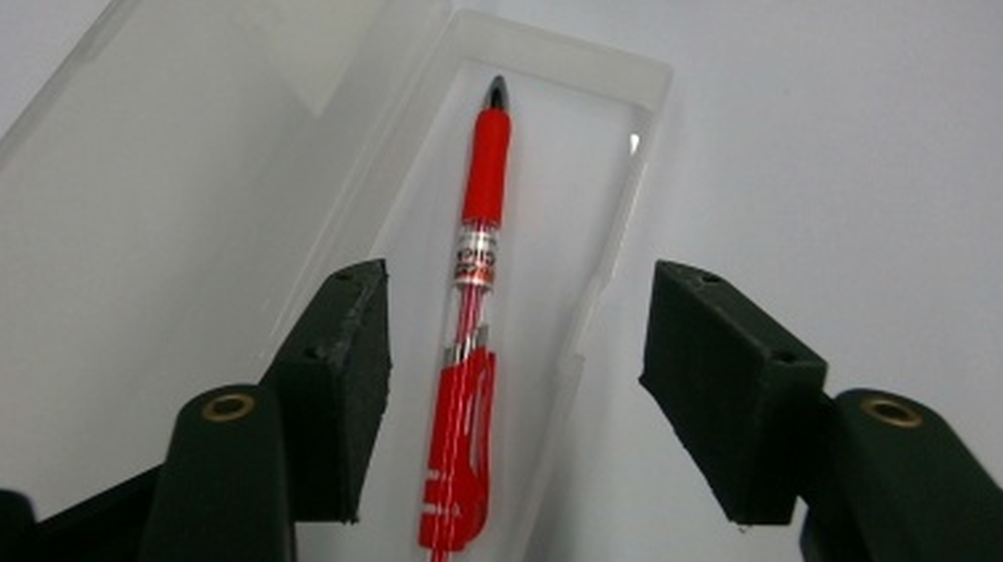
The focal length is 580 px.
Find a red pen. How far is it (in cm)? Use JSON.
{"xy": [455, 486], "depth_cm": 14.1}
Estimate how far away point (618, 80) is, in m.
0.197
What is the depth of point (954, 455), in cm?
6.0
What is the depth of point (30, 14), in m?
0.219
